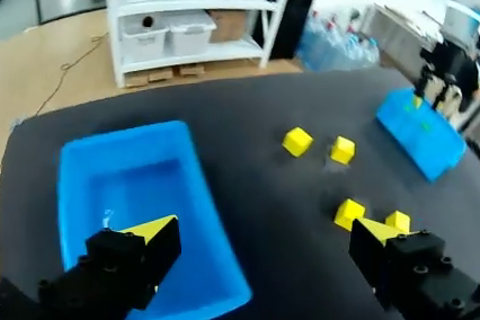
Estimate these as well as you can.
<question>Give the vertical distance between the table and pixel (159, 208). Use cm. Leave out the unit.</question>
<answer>0.0</answer>
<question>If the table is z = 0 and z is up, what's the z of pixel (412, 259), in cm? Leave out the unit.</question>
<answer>23.9</answer>
